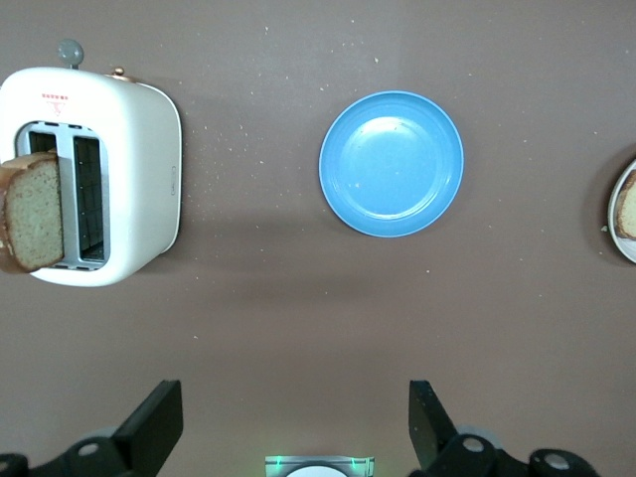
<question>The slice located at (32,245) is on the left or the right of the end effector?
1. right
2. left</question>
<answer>2</answer>
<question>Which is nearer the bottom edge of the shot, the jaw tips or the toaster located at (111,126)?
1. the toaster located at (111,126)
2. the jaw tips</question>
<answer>2</answer>
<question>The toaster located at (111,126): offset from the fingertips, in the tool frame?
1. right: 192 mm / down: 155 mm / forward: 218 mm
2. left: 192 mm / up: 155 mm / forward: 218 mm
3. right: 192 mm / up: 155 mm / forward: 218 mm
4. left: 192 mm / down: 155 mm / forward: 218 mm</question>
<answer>2</answer>
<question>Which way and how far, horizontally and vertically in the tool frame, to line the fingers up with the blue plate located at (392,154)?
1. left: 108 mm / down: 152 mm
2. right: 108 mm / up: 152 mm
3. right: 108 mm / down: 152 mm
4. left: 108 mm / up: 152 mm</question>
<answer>2</answer>
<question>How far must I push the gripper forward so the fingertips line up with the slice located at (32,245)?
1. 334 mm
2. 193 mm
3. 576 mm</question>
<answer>2</answer>
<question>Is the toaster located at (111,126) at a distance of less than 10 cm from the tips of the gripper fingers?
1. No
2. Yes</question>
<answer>1</answer>
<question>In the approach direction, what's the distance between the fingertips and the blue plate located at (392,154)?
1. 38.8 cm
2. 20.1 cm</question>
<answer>1</answer>
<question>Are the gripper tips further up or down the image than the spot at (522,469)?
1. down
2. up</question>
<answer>2</answer>
